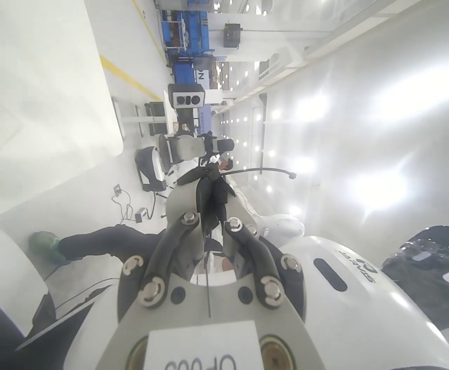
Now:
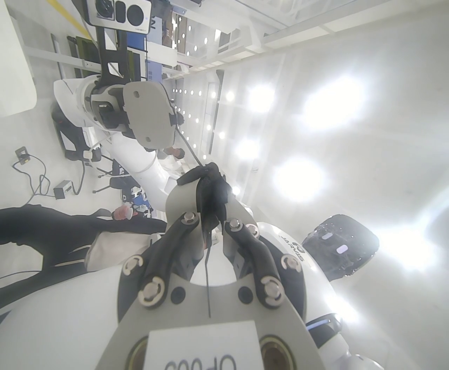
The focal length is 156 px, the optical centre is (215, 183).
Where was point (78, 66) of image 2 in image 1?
[151, 121]
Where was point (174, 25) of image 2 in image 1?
[218, 70]
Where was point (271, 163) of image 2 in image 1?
[336, 175]
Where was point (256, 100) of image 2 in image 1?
[306, 111]
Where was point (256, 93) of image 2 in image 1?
[305, 104]
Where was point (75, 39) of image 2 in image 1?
[149, 104]
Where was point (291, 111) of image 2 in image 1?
[353, 113]
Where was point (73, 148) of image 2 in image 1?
[148, 182]
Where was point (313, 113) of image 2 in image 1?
[385, 108]
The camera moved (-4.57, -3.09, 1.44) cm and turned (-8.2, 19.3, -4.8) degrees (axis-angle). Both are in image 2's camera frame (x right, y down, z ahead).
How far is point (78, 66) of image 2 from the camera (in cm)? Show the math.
Same point in image 1: (151, 121)
Lens distortion: small
Without the rotation = (151, 121) rotated by (8.2, -19.3, 4.8) degrees = (76, 64)
Parallax in x = 76 - 78 = -2 px, too small to triangulate
Depth by eye: about 152.6 cm
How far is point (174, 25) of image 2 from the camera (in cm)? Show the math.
Same point in image 1: (218, 70)
Lens distortion: small
Without the rotation = (218, 70) rotated by (8.2, -19.3, 4.8) degrees = (173, 24)
Parallax in x = 173 - 174 = -1 px, too small to triangulate
Depth by eye: about 498.8 cm
